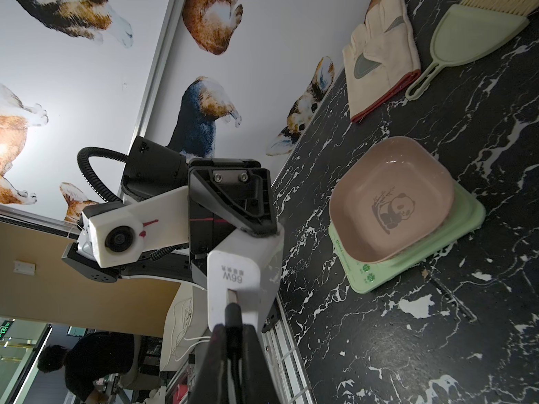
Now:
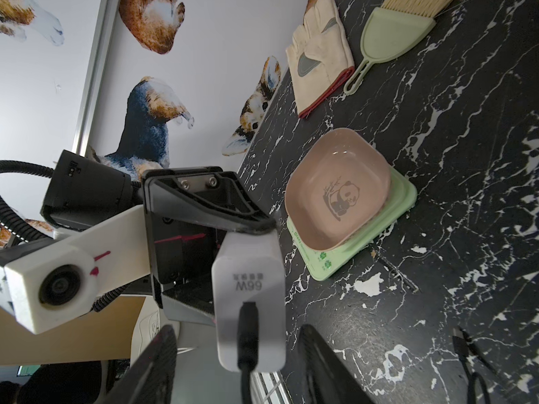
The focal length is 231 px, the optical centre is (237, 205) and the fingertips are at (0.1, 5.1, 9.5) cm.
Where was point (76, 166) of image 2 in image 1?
[145, 146]
